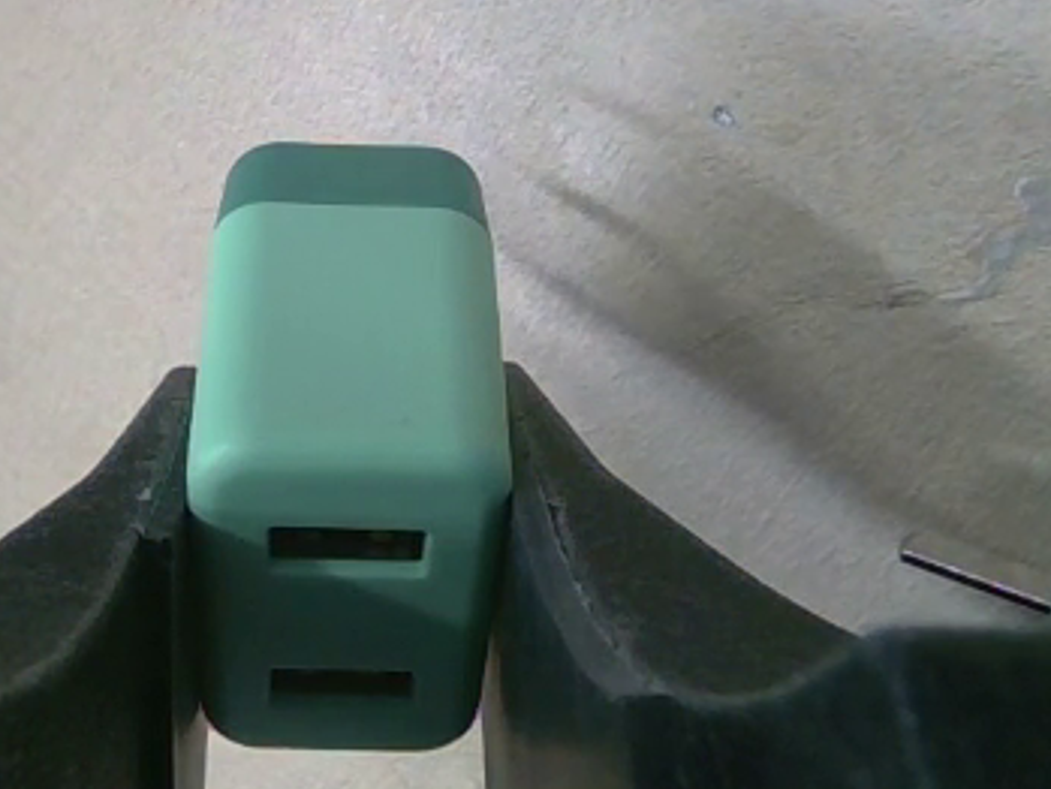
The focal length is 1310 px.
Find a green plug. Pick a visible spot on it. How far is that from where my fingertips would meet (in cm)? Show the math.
Where the fingertips would meet: pixel (350, 387), depth ~ 15.0 cm
Green plug: pixel (353, 383), depth ~ 10.7 cm
Forward = object depth - fingertip depth = 10.7 - 15.0 = -4.3 cm
Right of the fingertips ~ 0.1 cm
Down from the fingertips ~ -0.5 cm
Distance = sqrt(forward**2 + right**2 + down**2) = sqrt((-4.3)**2 + 0.1**2 + (-0.5)**2) = 4.3 cm
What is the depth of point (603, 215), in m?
0.166
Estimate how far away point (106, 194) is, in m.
0.230
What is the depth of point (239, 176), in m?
0.127
